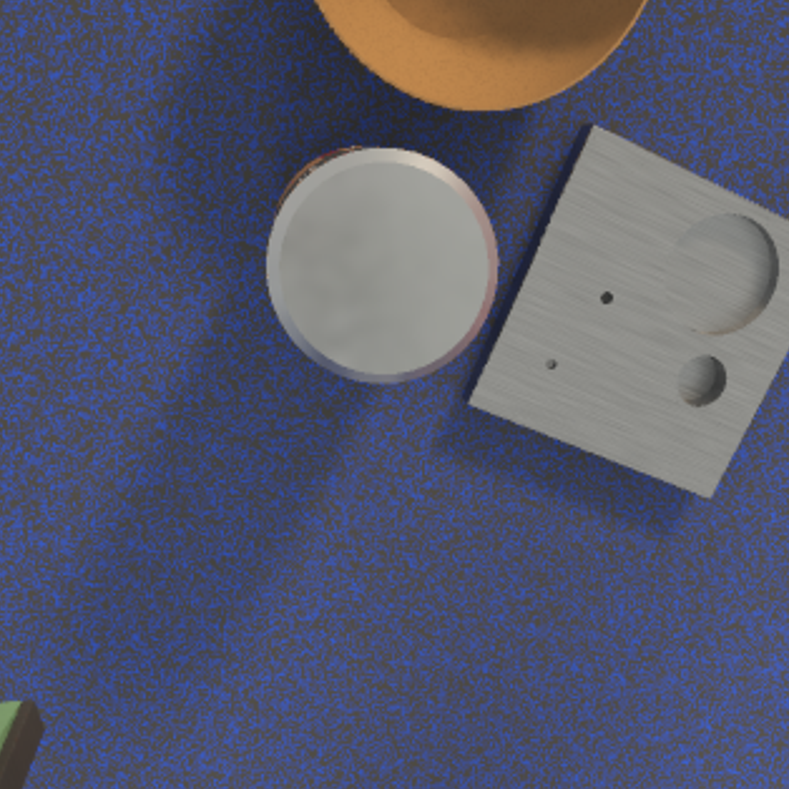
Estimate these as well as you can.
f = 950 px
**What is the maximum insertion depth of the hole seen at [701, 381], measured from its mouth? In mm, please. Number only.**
12

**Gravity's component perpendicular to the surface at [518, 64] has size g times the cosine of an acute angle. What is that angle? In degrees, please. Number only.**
52

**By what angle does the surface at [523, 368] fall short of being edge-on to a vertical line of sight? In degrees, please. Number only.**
90

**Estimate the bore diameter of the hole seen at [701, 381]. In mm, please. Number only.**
24

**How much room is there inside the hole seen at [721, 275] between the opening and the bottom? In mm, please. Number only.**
7

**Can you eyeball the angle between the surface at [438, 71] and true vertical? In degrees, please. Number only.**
39

